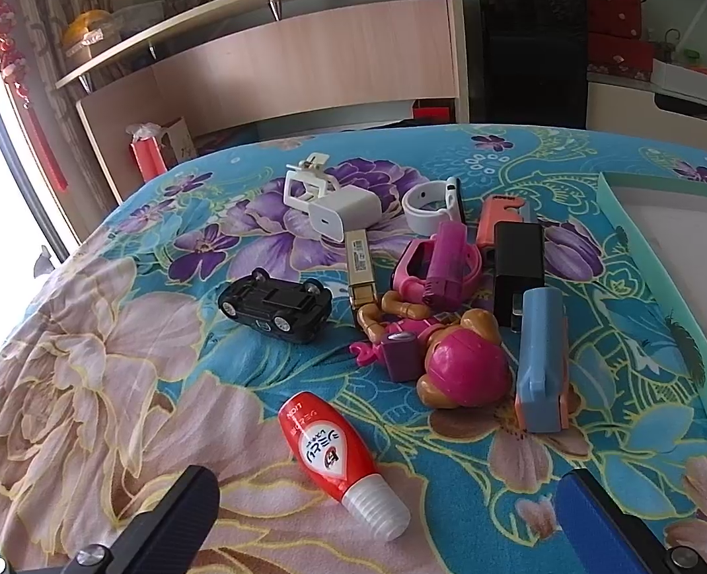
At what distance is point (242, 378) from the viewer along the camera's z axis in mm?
213

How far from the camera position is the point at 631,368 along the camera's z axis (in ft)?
0.569

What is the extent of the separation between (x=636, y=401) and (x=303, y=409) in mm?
161

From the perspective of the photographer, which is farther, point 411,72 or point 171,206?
point 411,72

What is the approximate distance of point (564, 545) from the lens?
0.116m

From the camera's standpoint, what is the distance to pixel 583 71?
40.04 inches

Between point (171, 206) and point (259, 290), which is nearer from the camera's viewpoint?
point (259, 290)

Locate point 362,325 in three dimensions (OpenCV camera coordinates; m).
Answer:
(0.005, 0.020, 0.209)

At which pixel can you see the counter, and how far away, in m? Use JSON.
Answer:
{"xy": [67, 386], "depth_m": 0.238}

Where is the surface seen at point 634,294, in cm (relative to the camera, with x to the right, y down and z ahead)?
(17.8, -0.2, 21.5)

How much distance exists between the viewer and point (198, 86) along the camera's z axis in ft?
4.789

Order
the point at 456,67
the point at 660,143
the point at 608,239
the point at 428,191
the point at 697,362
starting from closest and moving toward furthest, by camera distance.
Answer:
1. the point at 697,362
2. the point at 608,239
3. the point at 428,191
4. the point at 660,143
5. the point at 456,67

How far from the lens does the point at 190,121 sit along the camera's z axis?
1.566 meters

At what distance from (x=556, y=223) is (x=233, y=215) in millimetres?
285

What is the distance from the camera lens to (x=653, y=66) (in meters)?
1.044

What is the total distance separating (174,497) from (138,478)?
12.8cm

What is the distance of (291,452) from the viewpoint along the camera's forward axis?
0.577ft

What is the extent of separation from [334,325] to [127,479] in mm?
150

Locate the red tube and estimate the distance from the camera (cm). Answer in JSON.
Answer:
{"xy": [334, 456], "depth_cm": 15.0}
